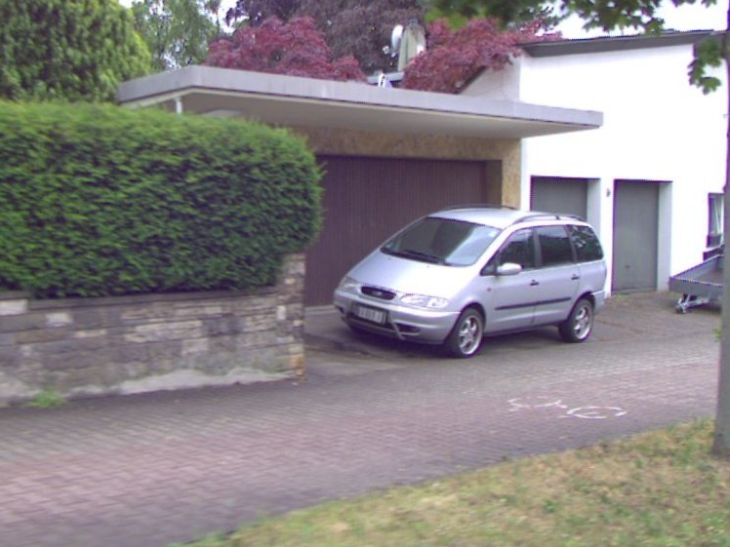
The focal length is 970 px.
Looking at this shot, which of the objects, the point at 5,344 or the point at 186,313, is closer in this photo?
the point at 5,344

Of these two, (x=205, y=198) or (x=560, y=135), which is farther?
(x=560, y=135)

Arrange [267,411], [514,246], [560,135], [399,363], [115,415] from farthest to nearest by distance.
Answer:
1. [560,135]
2. [514,246]
3. [399,363]
4. [267,411]
5. [115,415]

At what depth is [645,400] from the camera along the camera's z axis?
9.57 m

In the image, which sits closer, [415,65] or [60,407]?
[60,407]

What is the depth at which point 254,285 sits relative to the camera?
9.47 meters

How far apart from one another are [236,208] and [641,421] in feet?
12.6

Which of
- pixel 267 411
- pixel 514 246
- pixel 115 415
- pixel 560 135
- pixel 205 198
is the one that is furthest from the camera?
pixel 560 135

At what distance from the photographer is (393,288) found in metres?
12.4

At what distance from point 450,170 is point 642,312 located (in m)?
4.19

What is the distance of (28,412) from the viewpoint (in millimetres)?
7098

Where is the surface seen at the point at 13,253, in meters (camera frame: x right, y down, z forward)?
(-2.80, -0.16, 7.39)

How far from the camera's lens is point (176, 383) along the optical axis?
28.9 ft

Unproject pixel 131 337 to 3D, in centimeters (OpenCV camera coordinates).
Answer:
(-206, 56, 838)

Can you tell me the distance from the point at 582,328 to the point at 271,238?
6.66 m

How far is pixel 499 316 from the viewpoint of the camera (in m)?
12.9

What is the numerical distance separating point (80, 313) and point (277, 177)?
2.50m

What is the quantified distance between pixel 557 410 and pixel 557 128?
9.40m

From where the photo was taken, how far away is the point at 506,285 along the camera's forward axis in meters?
12.9

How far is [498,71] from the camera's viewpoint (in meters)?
18.2

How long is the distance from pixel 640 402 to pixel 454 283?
3.30m

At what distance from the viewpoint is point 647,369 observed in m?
11.7

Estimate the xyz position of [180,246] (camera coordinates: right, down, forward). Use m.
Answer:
(-1.66, -0.23, 8.60)
